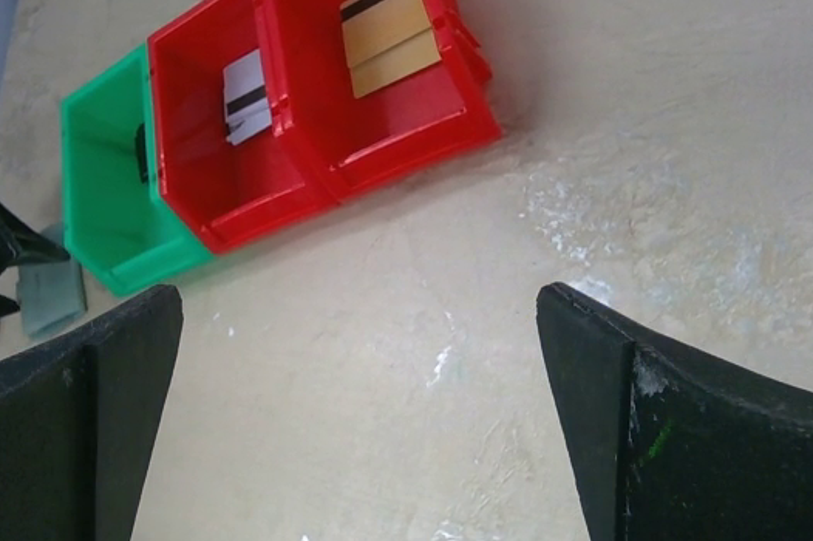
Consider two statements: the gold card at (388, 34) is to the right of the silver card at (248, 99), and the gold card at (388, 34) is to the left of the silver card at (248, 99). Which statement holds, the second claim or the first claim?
The first claim.

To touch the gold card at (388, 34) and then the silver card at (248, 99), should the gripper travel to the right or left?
Left.

